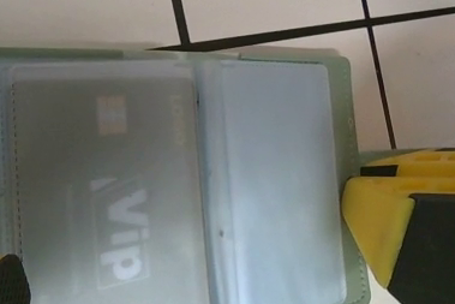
In the tool frame, the card holder located at (269,73) is offset from the fingertips by 0.4 inches right, 0.3 inches up and 3.6 inches forward.
From where the picture was taken, the grey credit card located at (96,225) is about 5.2 inches away.
The off-center distance of the grey credit card located at (96,225) from the gripper centerline is 1.6 inches left.
